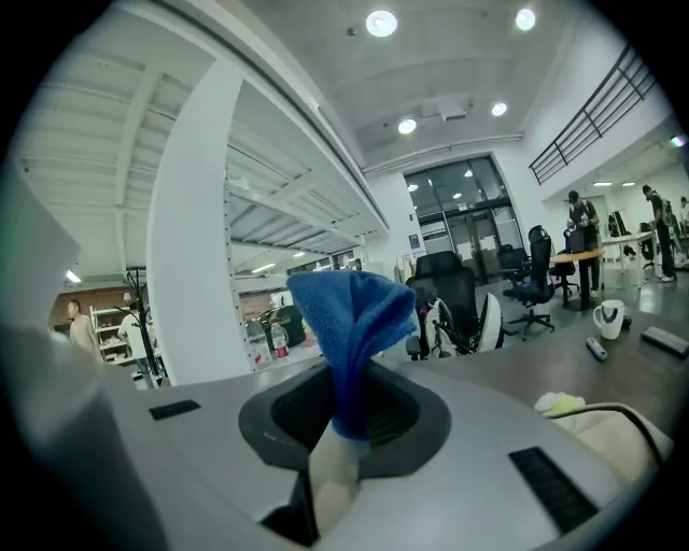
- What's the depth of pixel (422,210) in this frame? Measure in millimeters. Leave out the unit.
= 5053
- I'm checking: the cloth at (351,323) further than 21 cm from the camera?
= no
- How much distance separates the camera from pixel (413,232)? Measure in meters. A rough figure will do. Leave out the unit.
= 4.93
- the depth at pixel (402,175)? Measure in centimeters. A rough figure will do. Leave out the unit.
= 495
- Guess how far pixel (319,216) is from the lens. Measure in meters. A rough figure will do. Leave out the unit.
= 3.39
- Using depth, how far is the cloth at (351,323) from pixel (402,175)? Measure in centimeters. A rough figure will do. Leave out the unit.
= 632
